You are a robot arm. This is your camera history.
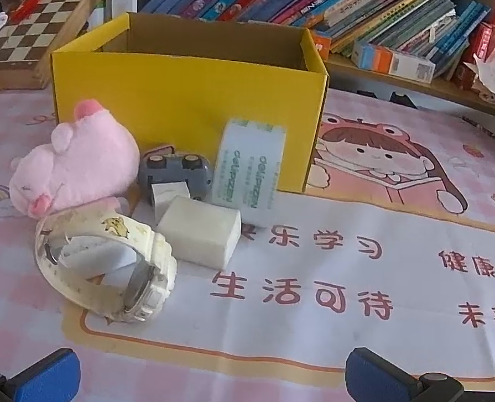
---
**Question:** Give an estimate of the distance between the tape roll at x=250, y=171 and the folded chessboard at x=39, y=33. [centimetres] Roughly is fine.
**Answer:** 49 cm

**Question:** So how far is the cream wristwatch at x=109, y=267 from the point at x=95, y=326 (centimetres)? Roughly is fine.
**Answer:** 5 cm

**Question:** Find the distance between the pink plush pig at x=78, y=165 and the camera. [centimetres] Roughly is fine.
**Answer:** 29 cm

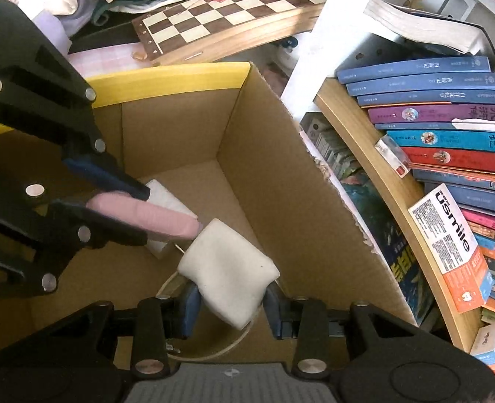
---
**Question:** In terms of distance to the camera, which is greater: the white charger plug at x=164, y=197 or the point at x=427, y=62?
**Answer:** the point at x=427, y=62

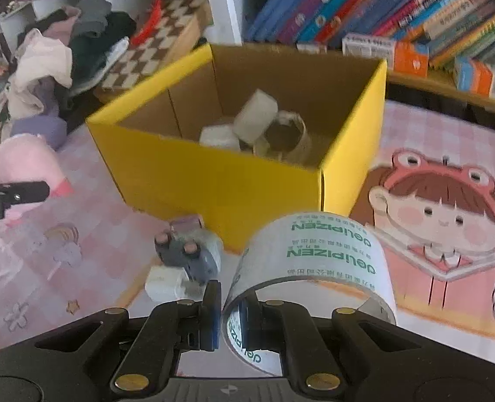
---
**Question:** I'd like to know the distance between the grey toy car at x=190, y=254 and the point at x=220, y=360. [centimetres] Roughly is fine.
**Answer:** 9 cm

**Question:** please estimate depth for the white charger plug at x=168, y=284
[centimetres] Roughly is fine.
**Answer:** 25 cm

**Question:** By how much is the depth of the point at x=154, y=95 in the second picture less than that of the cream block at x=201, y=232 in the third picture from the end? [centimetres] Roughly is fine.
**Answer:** 11 cm

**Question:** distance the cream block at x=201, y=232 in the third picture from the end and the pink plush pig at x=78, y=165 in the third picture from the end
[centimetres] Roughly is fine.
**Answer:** 11 cm

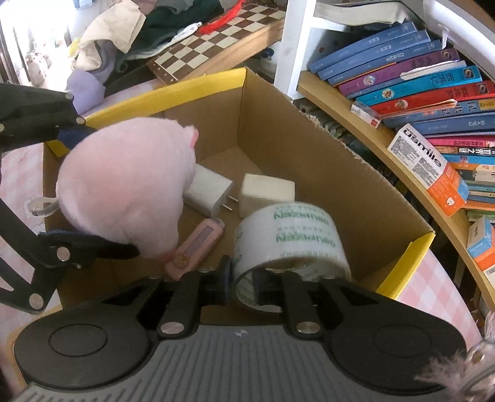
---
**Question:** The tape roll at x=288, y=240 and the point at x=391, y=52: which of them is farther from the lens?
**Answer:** the point at x=391, y=52

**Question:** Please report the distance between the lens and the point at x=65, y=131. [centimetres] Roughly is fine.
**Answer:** 11 cm

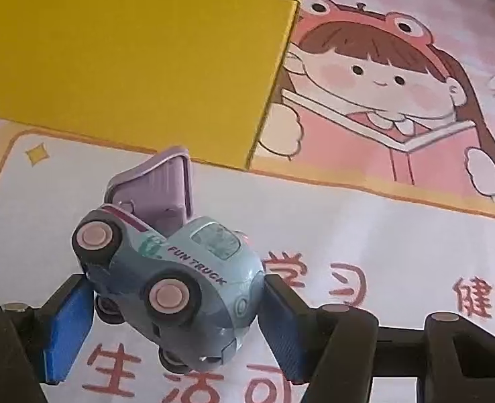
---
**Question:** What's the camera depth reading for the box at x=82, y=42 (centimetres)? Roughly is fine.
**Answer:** 23 cm

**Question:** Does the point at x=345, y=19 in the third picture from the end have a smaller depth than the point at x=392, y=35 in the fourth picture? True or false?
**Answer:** false

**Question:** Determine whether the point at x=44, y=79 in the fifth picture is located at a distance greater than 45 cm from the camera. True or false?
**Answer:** false

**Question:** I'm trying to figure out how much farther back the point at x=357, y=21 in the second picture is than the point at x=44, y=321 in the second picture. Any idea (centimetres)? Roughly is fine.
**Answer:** 9 cm

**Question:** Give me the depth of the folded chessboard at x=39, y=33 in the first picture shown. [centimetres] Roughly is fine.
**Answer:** 56 cm

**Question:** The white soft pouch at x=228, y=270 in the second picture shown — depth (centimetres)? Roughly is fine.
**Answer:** 14 cm

